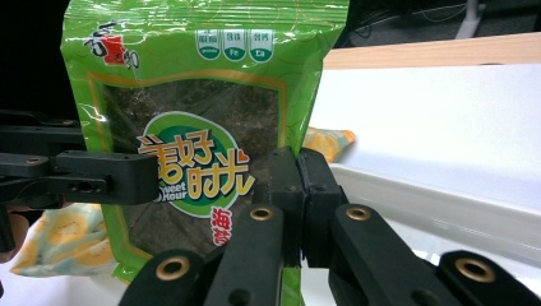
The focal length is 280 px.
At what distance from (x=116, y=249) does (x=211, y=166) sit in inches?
3.12

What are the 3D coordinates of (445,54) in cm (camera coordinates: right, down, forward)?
(23.5, -13.2, 36.9)

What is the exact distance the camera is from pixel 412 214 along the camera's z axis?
21.8cm

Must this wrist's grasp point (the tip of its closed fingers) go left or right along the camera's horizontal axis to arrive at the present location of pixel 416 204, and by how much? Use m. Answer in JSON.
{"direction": "right", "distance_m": 0.103}

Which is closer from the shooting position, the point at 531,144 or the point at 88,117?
the point at 88,117

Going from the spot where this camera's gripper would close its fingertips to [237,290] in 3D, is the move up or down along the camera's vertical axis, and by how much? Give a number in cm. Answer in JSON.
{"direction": "down", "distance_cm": 1.7}

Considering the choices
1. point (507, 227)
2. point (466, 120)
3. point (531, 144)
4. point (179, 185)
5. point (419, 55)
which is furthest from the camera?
point (419, 55)

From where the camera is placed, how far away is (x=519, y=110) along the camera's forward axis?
0.250 m

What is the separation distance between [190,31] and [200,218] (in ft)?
0.249

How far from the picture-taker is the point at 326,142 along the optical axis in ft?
0.948

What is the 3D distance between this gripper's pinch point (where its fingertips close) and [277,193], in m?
0.038

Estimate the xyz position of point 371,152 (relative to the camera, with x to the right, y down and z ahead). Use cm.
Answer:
(10.5, 0.0, 28.5)

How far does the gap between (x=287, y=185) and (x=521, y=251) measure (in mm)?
193

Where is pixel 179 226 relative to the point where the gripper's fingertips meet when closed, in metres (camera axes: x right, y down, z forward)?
(-0.050, 0.027, 0.014)

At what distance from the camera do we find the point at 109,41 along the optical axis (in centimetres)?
9.5

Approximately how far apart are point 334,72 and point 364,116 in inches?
4.70

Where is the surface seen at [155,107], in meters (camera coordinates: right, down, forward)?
(-0.043, -0.017, 0.104)

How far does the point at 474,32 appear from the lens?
137.1 cm

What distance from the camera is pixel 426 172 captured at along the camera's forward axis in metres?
0.245

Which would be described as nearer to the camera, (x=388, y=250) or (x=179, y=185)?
(x=388, y=250)

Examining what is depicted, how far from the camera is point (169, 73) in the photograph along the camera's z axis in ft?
0.321

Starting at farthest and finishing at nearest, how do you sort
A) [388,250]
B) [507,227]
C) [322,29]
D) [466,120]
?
[466,120] > [507,227] > [322,29] > [388,250]

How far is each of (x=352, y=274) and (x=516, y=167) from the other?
0.766 feet

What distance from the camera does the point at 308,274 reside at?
221 millimetres

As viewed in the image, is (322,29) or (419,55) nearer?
(322,29)

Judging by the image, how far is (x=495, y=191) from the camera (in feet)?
0.696
